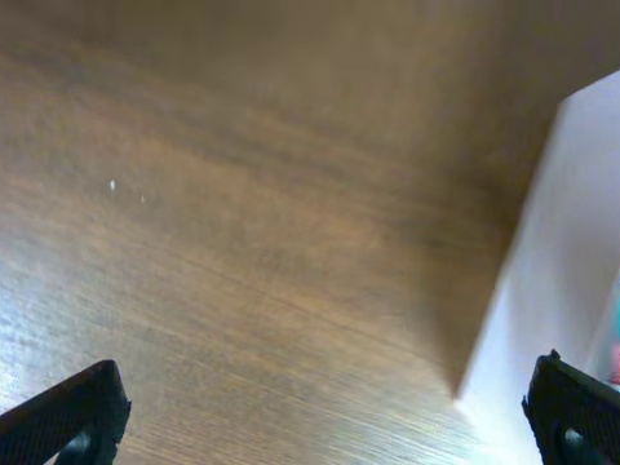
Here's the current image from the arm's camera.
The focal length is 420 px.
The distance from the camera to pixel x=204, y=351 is 236 mm.
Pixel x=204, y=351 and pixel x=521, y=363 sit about 163 mm from each other.
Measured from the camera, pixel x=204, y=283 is 236 mm away.
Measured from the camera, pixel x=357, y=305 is 236 mm away.
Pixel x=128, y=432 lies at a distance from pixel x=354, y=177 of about 190 mm.
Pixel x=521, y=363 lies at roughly 188 mm from the camera.
